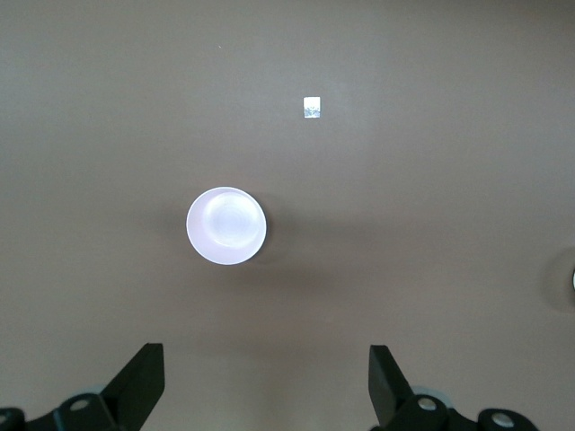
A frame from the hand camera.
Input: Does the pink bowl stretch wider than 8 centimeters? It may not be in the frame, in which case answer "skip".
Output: Yep.
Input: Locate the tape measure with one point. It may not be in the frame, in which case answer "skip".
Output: skip
